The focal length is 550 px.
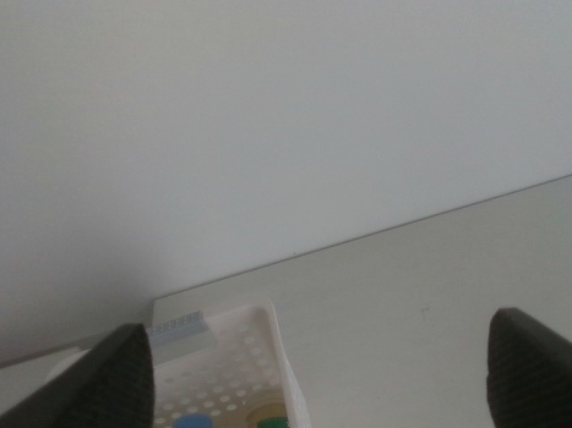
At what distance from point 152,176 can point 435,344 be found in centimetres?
31.4

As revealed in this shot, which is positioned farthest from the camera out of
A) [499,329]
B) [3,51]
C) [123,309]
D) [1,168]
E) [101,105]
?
[123,309]

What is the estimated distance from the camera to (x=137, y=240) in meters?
0.600

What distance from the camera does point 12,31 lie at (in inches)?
17.17

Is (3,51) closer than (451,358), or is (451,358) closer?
(3,51)

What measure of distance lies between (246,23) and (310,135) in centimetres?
12.4

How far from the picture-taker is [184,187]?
55.6 cm

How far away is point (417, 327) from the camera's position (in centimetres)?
53.6

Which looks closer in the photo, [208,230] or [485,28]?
[485,28]

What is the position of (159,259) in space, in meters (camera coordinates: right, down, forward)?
(-0.140, 0.051, 0.625)

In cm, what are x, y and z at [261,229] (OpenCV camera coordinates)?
(-2.7, 1.7, 60.8)

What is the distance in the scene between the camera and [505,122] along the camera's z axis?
1.764 feet

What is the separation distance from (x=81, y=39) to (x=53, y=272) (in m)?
0.282

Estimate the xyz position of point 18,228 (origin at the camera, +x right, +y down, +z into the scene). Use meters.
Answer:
(-0.267, 0.014, 0.570)

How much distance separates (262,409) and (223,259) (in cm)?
20.6

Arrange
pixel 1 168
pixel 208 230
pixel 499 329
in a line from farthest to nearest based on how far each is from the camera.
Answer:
pixel 208 230, pixel 1 168, pixel 499 329

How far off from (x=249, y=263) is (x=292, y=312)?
0.086 metres

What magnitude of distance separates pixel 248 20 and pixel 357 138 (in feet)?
0.512

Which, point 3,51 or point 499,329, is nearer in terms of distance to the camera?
point 499,329

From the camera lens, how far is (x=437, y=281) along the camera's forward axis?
0.564 meters

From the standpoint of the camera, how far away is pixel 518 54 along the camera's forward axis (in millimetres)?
487

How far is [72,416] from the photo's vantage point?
83 mm

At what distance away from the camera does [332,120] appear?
1.698 feet
